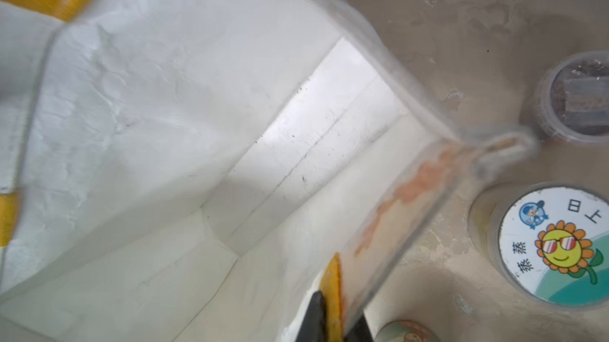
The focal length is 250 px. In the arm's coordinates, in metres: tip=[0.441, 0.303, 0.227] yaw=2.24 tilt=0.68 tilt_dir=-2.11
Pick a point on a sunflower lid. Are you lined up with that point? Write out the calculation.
Sunflower lid: pixel (564, 246)
Spot straight below the gripper: (382, 246)
Error right in the picture: about 0.132 m
Error up in the picture: about 0.015 m
Picture right, in the arm's axes = (cos(yaw), sin(yaw)) = (cos(2.24), sin(2.24)) = (-0.620, 0.784)
Picture up, in the arm's axes = (-sin(yaw), cos(yaw)) = (-0.784, -0.620)
Move = error right * picture right + error up * picture up = 0.132 * (-0.620, 0.784) + 0.015 * (-0.784, -0.620) = (-0.094, 0.094) m
New position = tip + move = (0.441, 0.303) + (-0.094, 0.094) = (0.347, 0.397) m
Length of the move = sqrt((-0.094)^2 + 0.094^2) = 0.133 m
Lined up (within 0.02 m)? 0.133 >= 0.02, so no
